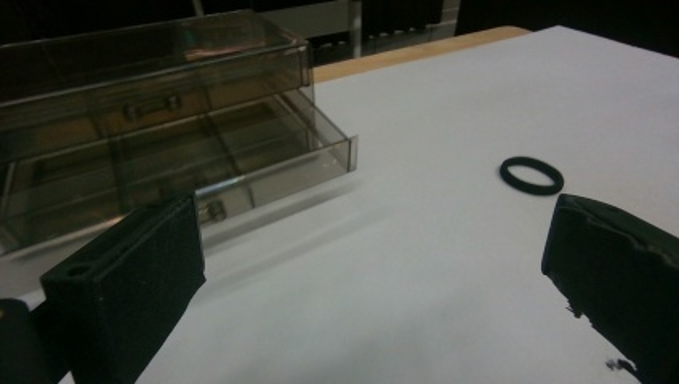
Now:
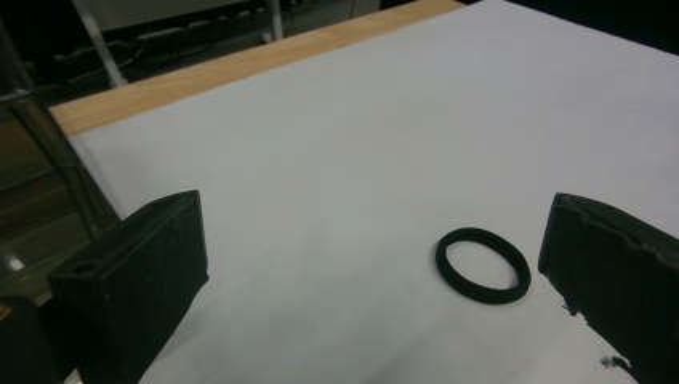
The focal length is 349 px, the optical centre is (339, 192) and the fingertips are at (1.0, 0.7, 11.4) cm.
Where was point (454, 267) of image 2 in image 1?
[511, 175]
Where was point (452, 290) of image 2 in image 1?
[509, 185]
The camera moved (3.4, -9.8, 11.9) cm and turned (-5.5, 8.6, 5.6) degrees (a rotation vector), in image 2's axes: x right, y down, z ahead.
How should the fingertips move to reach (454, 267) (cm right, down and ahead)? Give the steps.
In image 1: (511, 175)
Lens distortion: small
Corrected for the turn = (511, 175) rotated by (5.5, -8.6, -5.6) degrees = (448, 130)
Shift in y = 130 − 267 = -137 px
Pixels from centre = 130 − 192 = -62 px
Depth = (focal length × move down − pixels from centre × move ahead) ÷ shift = (349 × (-9.8) − (-62) × 11.9) ÷ (-137) = (-3420.2 − (-737.8)) ÷ (-137) = -2682.4 ÷ (-137) = 19.6 cm
Right of the camera = (x − centre x) × depth ÷ focal length = (454 − 339) × 19.6 ÷ 349 = 6.5 cm
Down from the camera = (y − centre y) × depth ÷ focal length = (267 − 192) × 19.6 ÷ 349 = 4.2 cm
From the fingertips = (right, down, depth) − fingertips = (6.5, 4.2, 19.6) − (1.0, 0.7, 11.4) = (5.5, 3.5, 8.2) cm
Between the fingers? no
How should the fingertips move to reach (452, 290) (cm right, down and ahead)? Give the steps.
In image 1: (509, 185)
Lens distortion: small
Corrected for the turn = (509, 185) rotated by (5.5, -8.6, -5.6) degrees = (446, 139)
Shift in y = 139 − 290 = -151 px
Pixels from centre = 139 − 192 = -53 px
Depth = (focal length × move down − pixels from centre × move ahead) ÷ shift = (349 × (-9.8) − (-53) × 11.9) ÷ (-151) = (-3420.2 − (-630.7)) ÷ (-151) = -2789.5 ÷ (-151) = 18.5 cm
Right of the camera = (x − centre x) × depth ÷ focal length = (452 − 339) × 18.5 ÷ 349 = 6.0 cm
Down from the camera = (y − centre y) × depth ÷ focal length = (290 − 192) × 18.5 ÷ 349 = 5.2 cm
From the fingertips = (right, down, depth) − fingertips = (6.0, 5.2, 18.5) − (1.0, 0.7, 11.4) = (5.0, 4.5, 7.1) cm
Between the fingers? no
